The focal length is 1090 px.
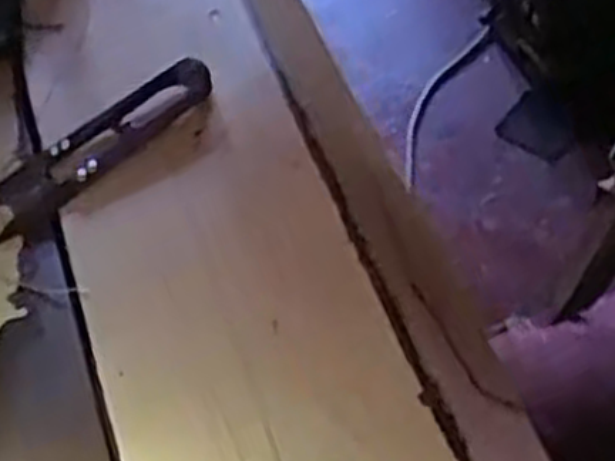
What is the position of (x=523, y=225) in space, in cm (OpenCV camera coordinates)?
(26.5, -0.7, 136.0)

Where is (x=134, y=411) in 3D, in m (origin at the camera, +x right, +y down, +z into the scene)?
(-0.051, 0.054, 0.326)

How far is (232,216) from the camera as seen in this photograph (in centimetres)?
37.6

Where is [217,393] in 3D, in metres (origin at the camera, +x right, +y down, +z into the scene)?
(-0.027, 0.049, 0.330)

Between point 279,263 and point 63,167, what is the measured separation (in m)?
0.089

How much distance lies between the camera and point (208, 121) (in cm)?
40.3

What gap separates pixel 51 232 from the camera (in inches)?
14.64

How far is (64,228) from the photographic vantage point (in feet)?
1.223

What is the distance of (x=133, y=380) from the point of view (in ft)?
1.092

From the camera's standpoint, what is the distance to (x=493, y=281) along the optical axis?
128.8 cm

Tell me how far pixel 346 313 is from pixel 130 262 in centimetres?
7.5

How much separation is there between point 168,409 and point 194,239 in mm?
66

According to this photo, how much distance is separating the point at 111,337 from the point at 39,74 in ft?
0.422

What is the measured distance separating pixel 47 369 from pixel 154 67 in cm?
13.4

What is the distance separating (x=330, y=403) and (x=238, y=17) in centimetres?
18.2

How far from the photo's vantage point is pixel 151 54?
0.427 metres

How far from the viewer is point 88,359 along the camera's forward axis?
0.341 meters

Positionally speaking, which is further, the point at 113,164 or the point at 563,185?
the point at 563,185

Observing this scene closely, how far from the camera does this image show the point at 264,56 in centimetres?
42.7

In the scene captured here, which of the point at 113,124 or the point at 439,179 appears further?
the point at 439,179

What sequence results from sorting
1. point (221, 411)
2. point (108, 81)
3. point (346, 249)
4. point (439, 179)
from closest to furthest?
point (221, 411) < point (346, 249) < point (108, 81) < point (439, 179)

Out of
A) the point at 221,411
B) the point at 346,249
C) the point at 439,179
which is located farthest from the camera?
the point at 439,179
